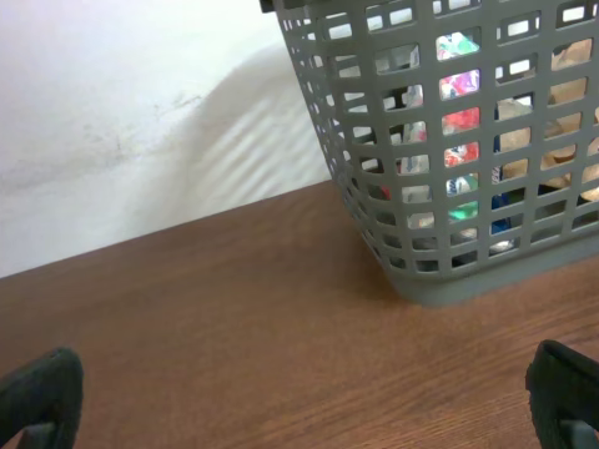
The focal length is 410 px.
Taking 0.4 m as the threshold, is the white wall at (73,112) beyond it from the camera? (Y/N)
Y.
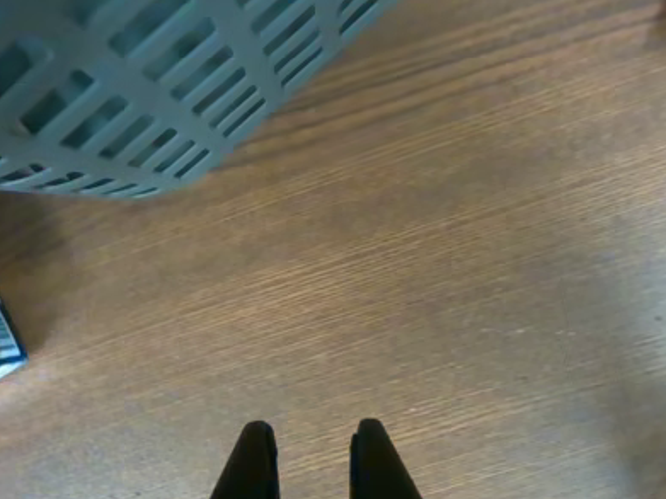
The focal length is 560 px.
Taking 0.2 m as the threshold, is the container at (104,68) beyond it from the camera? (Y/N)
N.
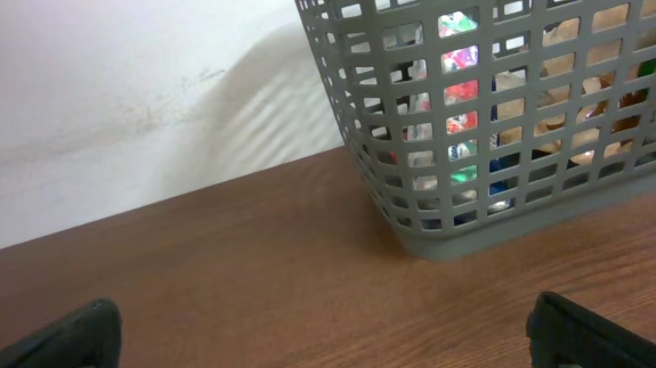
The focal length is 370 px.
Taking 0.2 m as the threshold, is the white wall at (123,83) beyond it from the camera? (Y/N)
Y.
